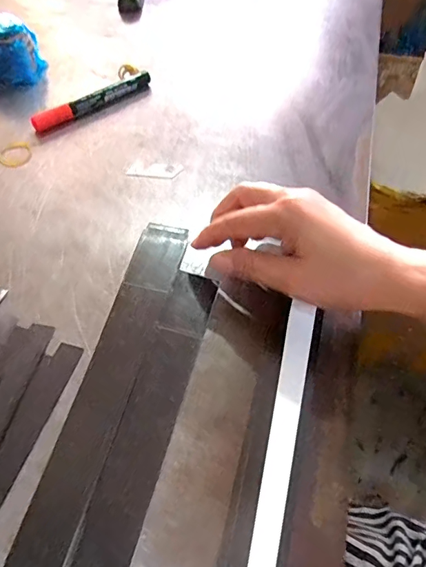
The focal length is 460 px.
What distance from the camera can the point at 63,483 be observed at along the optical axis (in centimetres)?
25.2

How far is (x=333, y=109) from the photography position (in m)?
0.489

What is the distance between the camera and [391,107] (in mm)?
1073

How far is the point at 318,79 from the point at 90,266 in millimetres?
353

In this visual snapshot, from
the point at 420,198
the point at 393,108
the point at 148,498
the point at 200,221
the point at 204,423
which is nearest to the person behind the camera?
the point at 148,498

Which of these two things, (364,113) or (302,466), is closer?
(302,466)

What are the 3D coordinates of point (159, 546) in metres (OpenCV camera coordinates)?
(-0.027, 0.131, 0.234)

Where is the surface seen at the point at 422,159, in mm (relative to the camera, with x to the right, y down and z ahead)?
(540, -320, 1182)

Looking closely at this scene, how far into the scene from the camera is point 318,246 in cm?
26.7

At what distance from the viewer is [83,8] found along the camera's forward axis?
630mm

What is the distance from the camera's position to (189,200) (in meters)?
0.387

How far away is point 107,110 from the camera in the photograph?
0.462m

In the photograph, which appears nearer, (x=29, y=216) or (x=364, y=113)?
(x=29, y=216)

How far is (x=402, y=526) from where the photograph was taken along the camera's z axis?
431mm

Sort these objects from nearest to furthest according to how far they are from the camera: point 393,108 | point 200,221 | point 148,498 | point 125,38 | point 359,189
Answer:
point 148,498 → point 200,221 → point 359,189 → point 125,38 → point 393,108

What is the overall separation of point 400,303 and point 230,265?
10.4 cm

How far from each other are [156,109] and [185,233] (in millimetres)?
181

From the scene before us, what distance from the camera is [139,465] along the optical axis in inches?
10.13

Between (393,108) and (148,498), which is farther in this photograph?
(393,108)

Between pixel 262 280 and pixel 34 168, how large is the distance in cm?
24.8

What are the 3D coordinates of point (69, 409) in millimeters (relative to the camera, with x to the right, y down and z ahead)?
(-84, 74, 275)

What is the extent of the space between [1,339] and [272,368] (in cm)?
17.8

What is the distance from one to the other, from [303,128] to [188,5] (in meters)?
0.357
